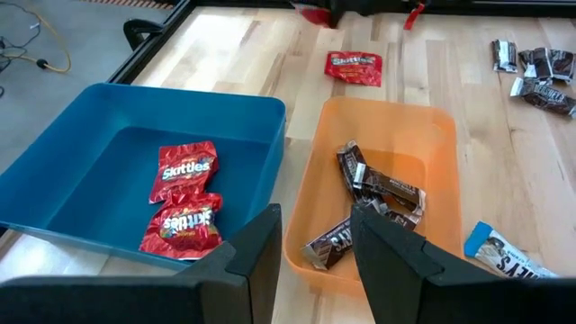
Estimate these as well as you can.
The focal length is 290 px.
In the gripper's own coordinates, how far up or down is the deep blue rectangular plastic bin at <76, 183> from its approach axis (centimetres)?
8.3 down
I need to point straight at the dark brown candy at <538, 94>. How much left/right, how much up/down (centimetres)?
29.7 right, 1.5 up
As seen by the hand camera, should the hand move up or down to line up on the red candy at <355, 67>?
up
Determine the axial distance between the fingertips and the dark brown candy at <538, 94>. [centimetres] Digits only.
27.1
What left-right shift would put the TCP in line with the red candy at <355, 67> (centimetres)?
8.4 right
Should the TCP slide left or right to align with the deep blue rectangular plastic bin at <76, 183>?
left
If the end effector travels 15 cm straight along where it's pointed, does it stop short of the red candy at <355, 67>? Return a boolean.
true
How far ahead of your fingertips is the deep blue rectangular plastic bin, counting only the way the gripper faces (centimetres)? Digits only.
21.9
